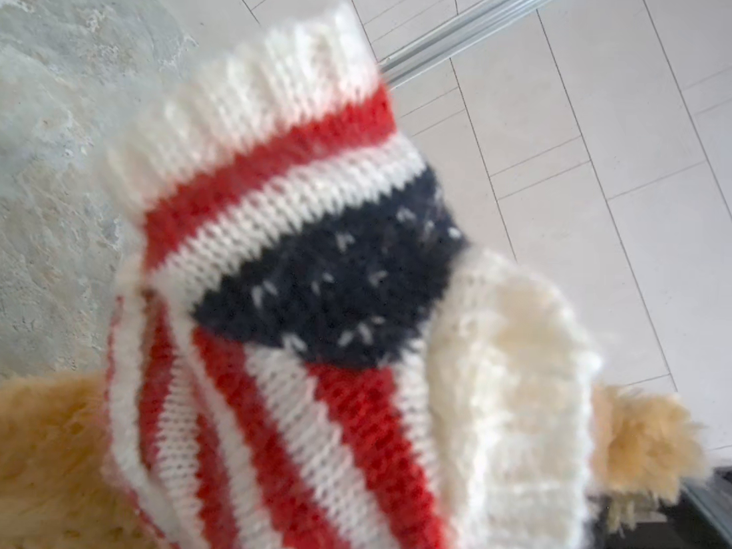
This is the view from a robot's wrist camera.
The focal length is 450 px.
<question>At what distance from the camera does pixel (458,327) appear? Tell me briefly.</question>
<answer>The camera is 67 mm from pixel (458,327).</answer>
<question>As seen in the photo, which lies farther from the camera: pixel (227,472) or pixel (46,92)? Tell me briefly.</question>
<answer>The more distant is pixel (46,92).</answer>
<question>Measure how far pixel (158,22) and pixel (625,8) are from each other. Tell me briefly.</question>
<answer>Roughly 648 mm in a straight line.</answer>
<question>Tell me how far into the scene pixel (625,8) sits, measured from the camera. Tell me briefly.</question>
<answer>It's 754 mm away.</answer>
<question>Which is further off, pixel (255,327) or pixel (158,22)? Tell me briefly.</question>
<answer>Pixel (158,22) sits farther back.</answer>
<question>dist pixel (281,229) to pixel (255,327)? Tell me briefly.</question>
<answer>It comes to 13 mm.</answer>
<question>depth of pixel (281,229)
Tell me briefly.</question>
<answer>Close to 64 mm.</answer>
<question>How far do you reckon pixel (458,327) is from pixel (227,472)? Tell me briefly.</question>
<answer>That's roughly 41 mm.</answer>
